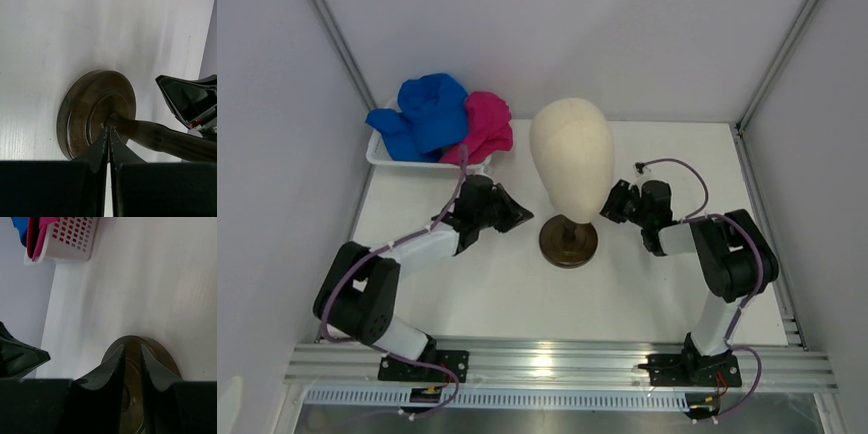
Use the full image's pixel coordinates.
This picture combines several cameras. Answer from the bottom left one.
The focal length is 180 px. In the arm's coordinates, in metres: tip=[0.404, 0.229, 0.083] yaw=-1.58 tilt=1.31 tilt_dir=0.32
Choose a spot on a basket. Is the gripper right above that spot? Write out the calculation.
Basket: at (74, 240)
Where the gripper would land: (182, 352)
Gap right in the picture ≈ -0.204 m
Gap up in the picture ≈ 0.252 m
Picture right, in the arm's axes = (cos(yaw), sin(yaw)) = (cos(-1.58), sin(-1.58)) = (-0.009, -1.000)
Picture up, in the arm's axes = (-sin(yaw), cos(yaw)) = (1.000, -0.009)
Move = gap right × picture right + gap up × picture up = -0.204 × (-0.009, -1.000) + 0.252 × (1.000, -0.009) = (0.254, 0.202) m
Target = tip + move = (0.404, 0.229) + (0.254, 0.202) = (0.658, 0.431) m
Length of the move = √(0.254² + 0.202²) = 0.325 m
Lined up (within 0.02 m)? 0.325 ≥ 0.02, so no
